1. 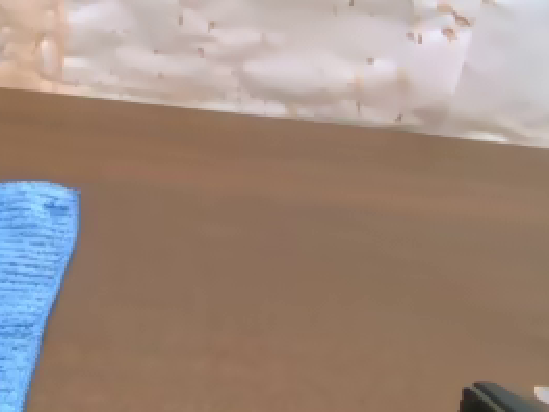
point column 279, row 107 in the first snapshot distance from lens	63 cm.
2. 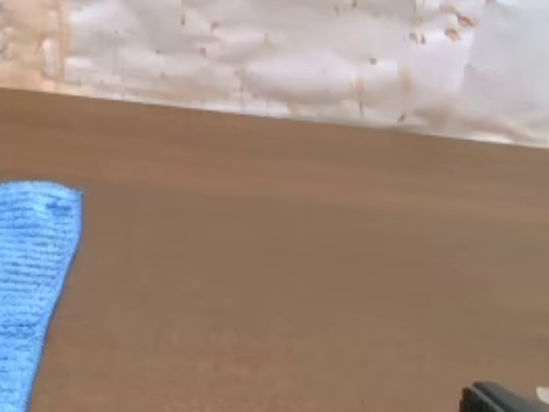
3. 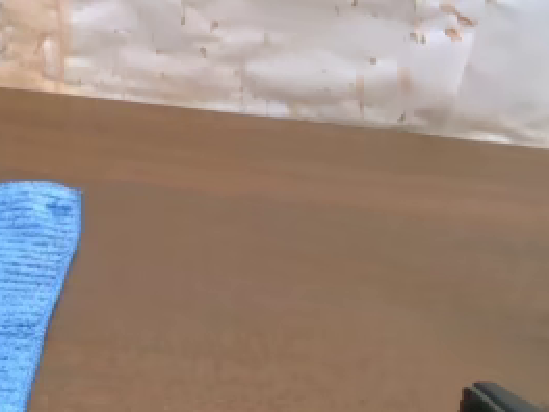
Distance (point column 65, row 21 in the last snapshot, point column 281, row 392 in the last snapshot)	38 cm.
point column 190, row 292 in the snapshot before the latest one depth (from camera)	39 cm.
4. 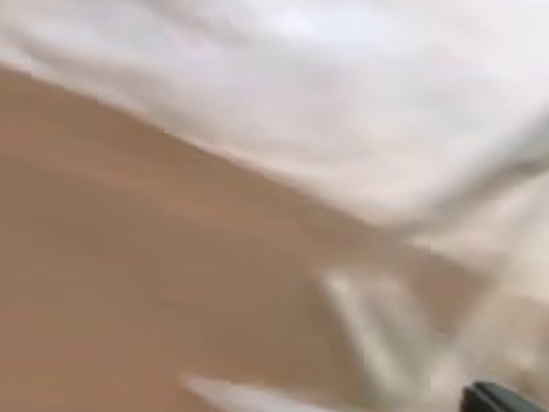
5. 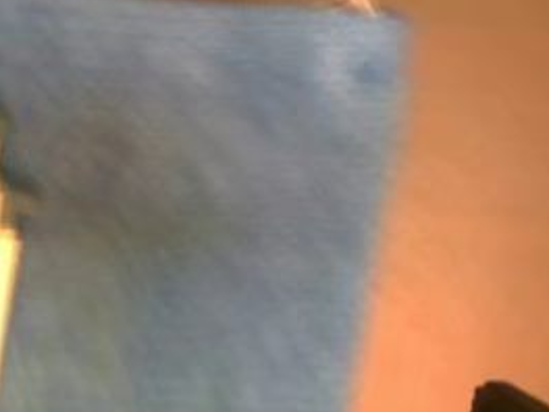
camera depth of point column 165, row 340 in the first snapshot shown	35 cm.
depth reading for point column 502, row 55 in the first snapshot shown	64 cm.
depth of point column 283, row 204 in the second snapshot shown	50 cm.
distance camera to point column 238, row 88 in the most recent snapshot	27 cm.
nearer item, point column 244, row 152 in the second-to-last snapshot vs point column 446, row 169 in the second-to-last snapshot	Point column 244, row 152 in the second-to-last snapshot.
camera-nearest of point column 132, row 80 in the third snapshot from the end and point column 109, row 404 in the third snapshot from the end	Point column 109, row 404 in the third snapshot from the end.
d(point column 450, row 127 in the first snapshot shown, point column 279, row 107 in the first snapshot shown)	16 cm.
